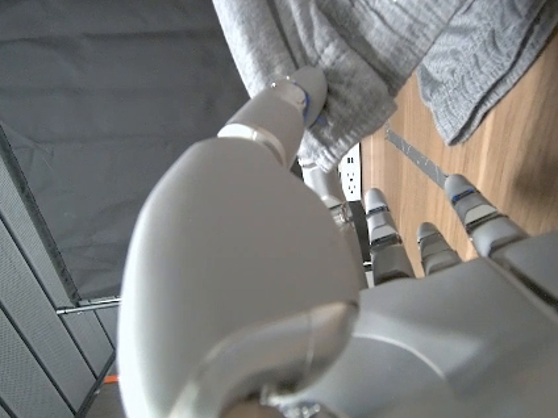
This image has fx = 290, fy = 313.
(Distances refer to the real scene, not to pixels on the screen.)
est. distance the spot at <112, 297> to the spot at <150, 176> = 35.4 centimeters
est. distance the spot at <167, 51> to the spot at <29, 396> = 154.6 centimeters
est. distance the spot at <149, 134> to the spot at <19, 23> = 29.0 centimeters
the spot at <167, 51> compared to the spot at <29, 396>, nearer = the spot at <167, 51>
